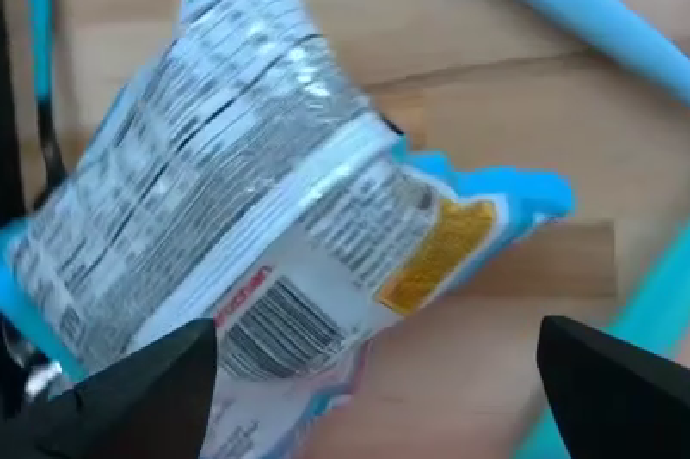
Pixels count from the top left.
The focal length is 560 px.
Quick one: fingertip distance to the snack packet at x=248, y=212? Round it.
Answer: Roughly 4 cm.
